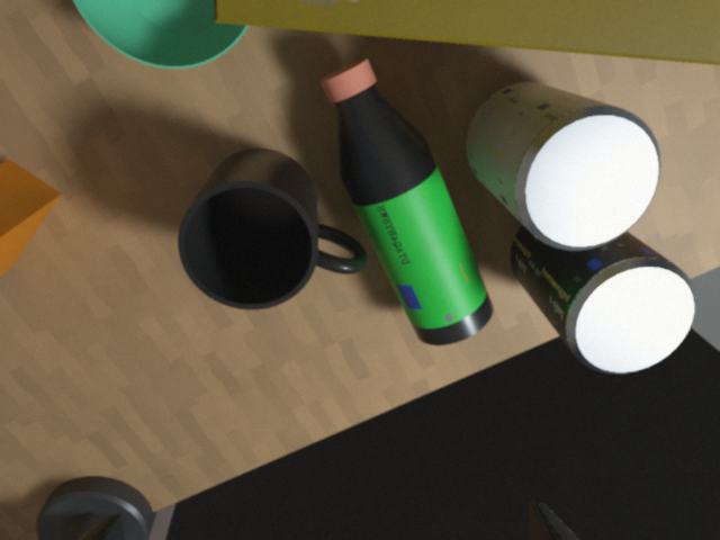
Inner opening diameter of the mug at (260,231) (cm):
6.9
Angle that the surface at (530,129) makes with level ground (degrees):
90
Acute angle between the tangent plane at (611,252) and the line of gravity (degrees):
0
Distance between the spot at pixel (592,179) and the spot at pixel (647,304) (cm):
8.3
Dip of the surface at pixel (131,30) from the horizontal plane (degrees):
60
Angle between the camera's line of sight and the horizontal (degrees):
65
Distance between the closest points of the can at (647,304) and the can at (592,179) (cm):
1.4
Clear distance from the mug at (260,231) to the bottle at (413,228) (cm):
0.6
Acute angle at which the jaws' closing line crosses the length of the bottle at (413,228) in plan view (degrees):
67
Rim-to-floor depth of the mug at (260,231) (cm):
8.0
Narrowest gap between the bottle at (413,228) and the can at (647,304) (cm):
2.4
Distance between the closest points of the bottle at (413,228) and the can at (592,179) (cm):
2.2
